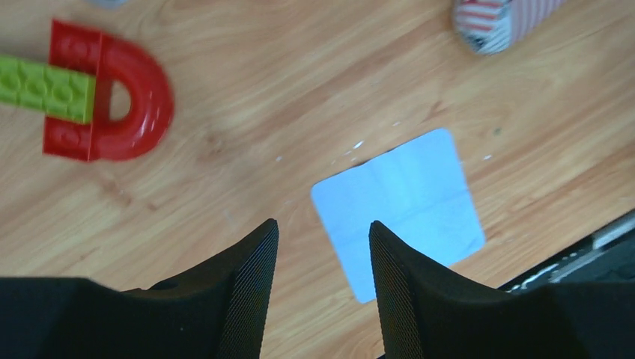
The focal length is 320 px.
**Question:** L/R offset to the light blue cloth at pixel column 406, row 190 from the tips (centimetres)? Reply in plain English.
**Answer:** 7.7 centimetres right to line up with the light blue cloth at pixel column 406, row 190.

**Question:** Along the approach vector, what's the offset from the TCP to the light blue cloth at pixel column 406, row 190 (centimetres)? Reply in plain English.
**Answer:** Looks like 10.8 centimetres.

